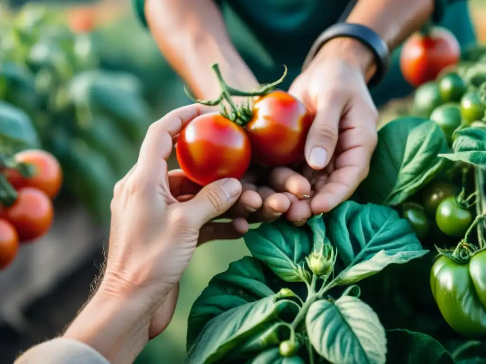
From the lens, the black wristband at (360,37) is about 74.5 cm away.
Measured from the camera, the tomato on vine at (213,149) is 61.0 cm away.
The cluster of tomatoes at (244,138) is at a depth of 62.5 cm.
Point (271,139) is at a depth of 63.0 cm.
distance from the tomato on vine at (213,149) to the cluster of tomatoes at (244,138) is roughly 3.0 cm
From where the picture was taken, the ripe red tomato at (279,129) is about 62.4 cm away.
From the viewpoint of this photo, point (302,48) is 99.5 cm away.
